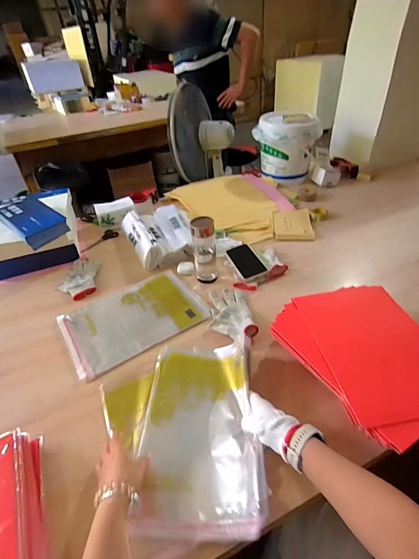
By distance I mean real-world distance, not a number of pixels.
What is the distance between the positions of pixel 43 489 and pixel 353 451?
53.7cm

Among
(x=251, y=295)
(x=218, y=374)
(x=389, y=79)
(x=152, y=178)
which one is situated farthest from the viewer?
(x=152, y=178)

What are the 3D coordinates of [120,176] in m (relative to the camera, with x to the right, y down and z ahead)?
(-0.766, -0.887, 2.695)

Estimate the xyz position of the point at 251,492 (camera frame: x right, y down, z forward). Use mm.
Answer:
(64, 321, 471)

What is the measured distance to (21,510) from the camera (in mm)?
445

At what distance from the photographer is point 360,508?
1.224 feet

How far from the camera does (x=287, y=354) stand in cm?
67.9

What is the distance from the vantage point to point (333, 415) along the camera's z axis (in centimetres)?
59.7

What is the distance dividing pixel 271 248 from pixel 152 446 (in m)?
0.670

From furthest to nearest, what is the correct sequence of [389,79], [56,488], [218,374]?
[389,79]
[218,374]
[56,488]

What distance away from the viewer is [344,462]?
1.345 feet

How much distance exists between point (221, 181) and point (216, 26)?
0.948 m

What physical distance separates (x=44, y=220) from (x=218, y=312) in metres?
0.599

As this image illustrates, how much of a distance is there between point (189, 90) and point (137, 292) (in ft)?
3.330

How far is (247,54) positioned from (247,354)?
177.6 cm

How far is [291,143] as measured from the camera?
1283mm

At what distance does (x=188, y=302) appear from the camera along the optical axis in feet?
2.756

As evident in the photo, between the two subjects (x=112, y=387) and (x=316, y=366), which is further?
(x=112, y=387)

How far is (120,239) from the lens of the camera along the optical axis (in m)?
1.134

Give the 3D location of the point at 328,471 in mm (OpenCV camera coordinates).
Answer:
(158, 253, 412)

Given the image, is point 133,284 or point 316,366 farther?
point 133,284

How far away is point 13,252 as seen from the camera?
36.89 inches

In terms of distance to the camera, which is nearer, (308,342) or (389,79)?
(308,342)
